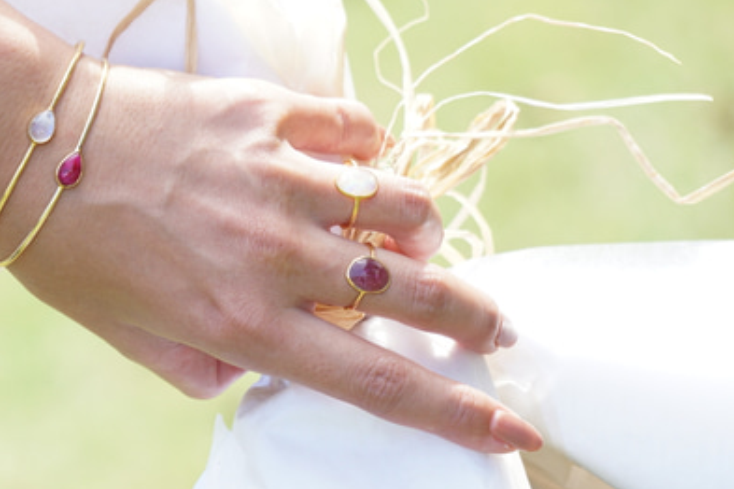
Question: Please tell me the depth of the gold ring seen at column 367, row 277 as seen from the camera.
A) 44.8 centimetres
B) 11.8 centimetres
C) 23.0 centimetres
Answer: A)

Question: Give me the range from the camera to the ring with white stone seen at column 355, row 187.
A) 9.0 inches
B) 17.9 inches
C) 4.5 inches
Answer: B)

